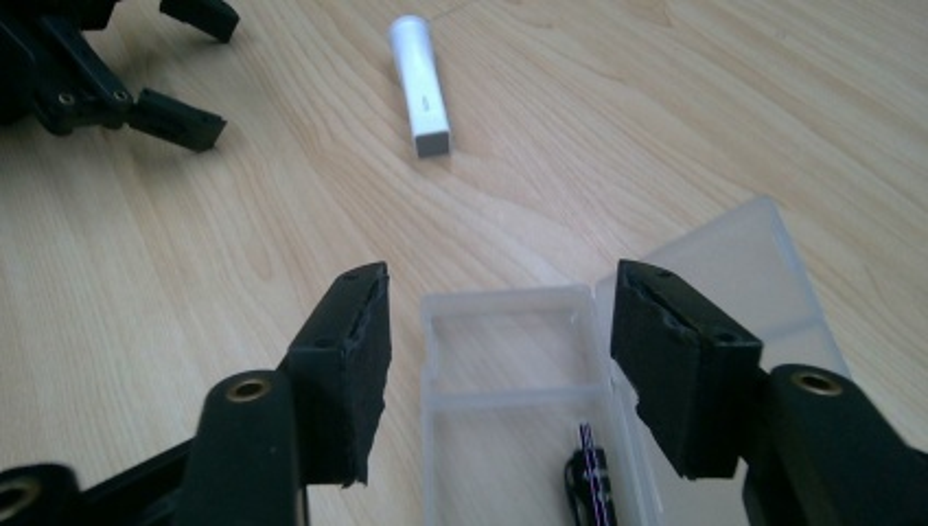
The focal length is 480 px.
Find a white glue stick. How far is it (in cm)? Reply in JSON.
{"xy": [410, 44], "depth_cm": 26.9}
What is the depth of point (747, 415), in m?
0.07
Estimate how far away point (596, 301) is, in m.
0.21
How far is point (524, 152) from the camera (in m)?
0.26
